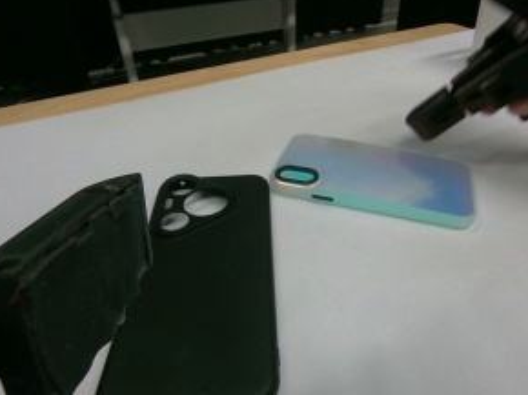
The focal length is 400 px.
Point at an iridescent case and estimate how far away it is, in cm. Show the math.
Location: (375, 177)
Edges: (279, 160), (472, 197)
Size in the image = sqrt((472 - 279)^2 + (197 - 160)^2) = 197 px
Physical size: about 14.4 cm
Distance = focal length * physical size / size in the image = 400 * 14.4 / 197 = 29.2 cm
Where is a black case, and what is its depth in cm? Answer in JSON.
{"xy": [203, 277], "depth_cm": 21.5}
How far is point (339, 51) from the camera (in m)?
0.595
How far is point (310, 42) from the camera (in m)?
2.492
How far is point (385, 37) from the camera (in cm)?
65.5
